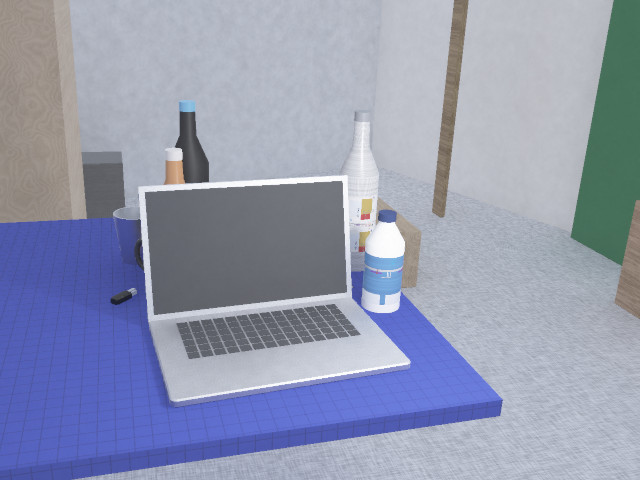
Estimate the camera's range to the laptop seen at (255, 288). I need it in cm. Return JSON. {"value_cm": 111.1}
What is the depth value of the plug seen at (123, 296) in cm? Return JSON. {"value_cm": 113.8}
Guess how far point (174, 228) is from the lens. I need it in cm. Return JSON. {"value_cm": 105.6}
Can you tell me which is farther away, point (359, 438) or point (521, 99)? Return JSON. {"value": "point (521, 99)"}
How much distance separates the camera from the bottle seen at (383, 265) in cm? Return JSON. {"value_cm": 111.5}
what is distance of point (291, 182) to the camera
I need it in cm. Return JSON. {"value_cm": 111.4}
Give me the range from the camera to point (362, 312). I need it in cm. Return JSON. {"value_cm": 111.8}
